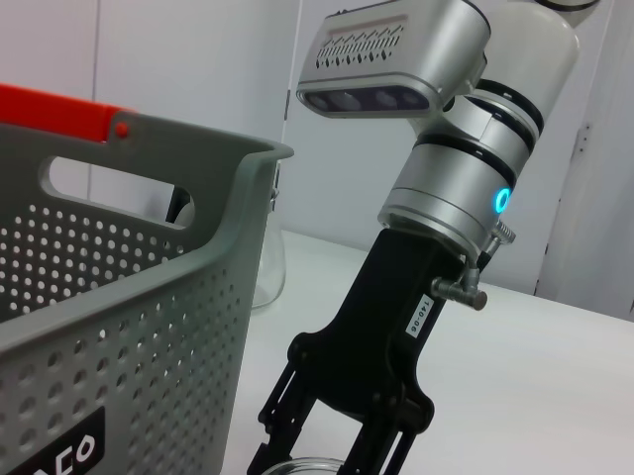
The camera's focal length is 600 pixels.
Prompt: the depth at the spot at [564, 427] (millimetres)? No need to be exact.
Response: Roughly 474 mm

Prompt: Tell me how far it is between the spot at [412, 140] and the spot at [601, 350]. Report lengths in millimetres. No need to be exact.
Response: Roughly 370 mm

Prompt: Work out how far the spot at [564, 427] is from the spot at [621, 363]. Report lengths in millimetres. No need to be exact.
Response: Roughly 187 mm

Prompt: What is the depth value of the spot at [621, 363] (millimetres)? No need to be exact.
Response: Roughly 618 mm

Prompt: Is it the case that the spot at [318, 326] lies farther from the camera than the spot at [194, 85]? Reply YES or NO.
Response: NO

